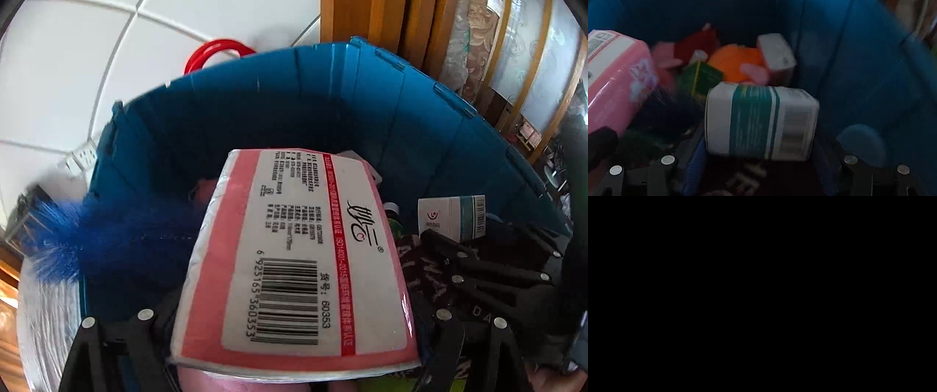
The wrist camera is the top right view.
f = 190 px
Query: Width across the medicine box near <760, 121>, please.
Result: Around 41 millimeters, I'd say.
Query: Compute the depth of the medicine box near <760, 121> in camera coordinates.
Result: About 95 millimeters from the camera.
